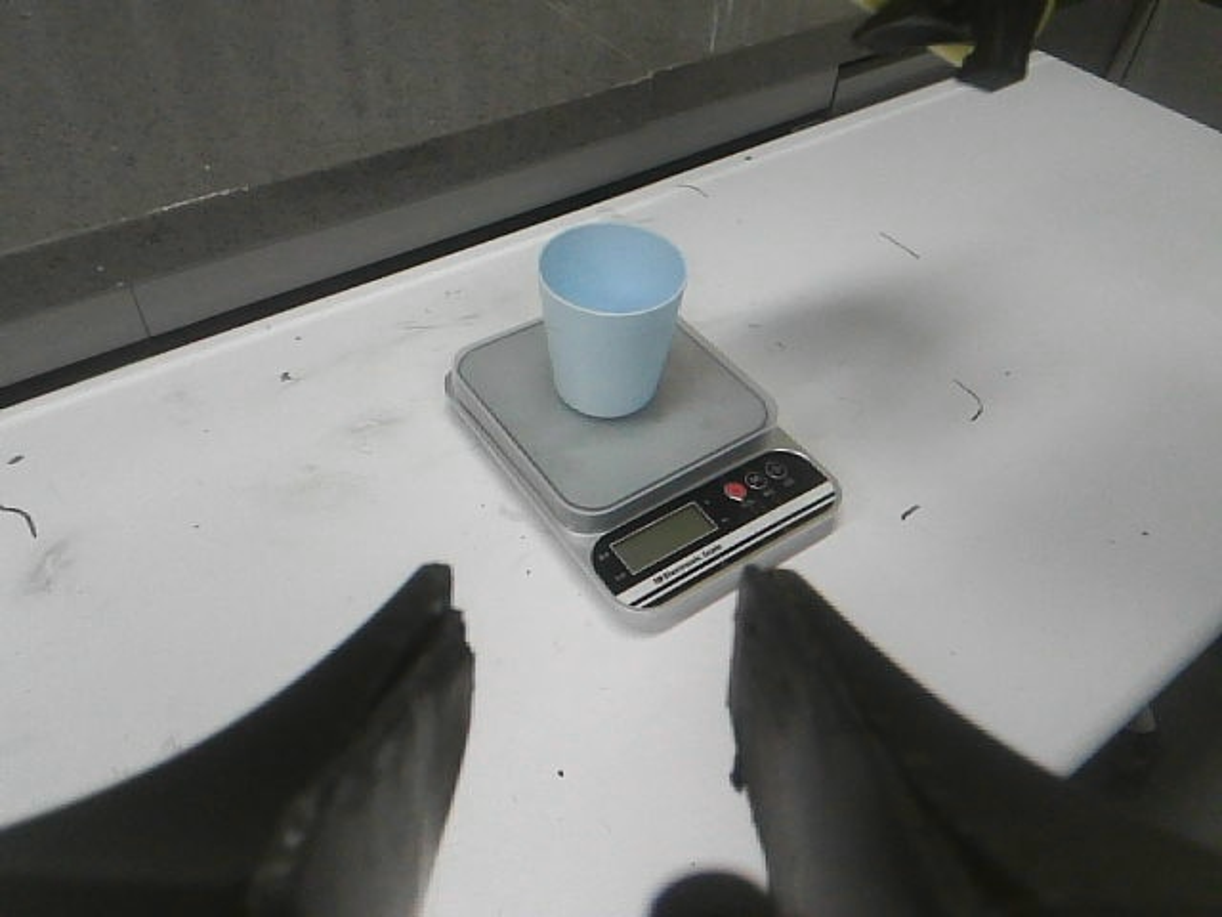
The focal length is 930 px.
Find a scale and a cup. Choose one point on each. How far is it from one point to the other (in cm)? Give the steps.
Scale: pixel (690, 488), depth ≈ 48.9 cm
Cup: pixel (613, 277), depth ≈ 49.9 cm
Difference across the image ≈ 11.8 cm
Depth difference = 49.9 - 48.9 = 1.0 cm
Total distance = √(difference across the image² + depth difference²) = √(11.8² + 1.0²) = 11.8 cm
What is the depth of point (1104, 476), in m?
0.542
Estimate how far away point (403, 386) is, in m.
0.570
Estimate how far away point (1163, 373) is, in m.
0.610
